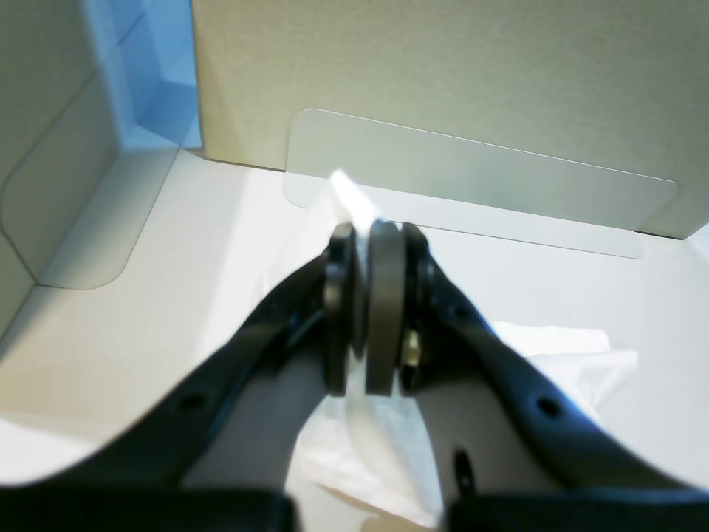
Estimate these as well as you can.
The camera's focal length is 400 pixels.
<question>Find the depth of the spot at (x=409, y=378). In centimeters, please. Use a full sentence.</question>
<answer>The range from the camera to the spot at (x=409, y=378) is 10.0 cm.</answer>
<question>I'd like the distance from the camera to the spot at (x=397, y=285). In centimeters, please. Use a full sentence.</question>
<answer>In this image, the depth of the spot at (x=397, y=285) is roughly 9.3 cm.</answer>
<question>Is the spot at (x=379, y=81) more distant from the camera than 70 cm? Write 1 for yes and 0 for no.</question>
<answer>0</answer>
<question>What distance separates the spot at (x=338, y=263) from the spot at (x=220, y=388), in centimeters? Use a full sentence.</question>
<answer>Measured in 3D, the distance from the spot at (x=338, y=263) to the spot at (x=220, y=388) is 4.0 cm.</answer>
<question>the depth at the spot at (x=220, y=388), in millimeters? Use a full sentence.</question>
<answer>The z-distance from the camera to the spot at (x=220, y=388) is 66 mm.</answer>
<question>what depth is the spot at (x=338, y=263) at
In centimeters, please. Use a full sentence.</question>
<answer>The z-distance from the camera to the spot at (x=338, y=263) is 9.6 cm.</answer>
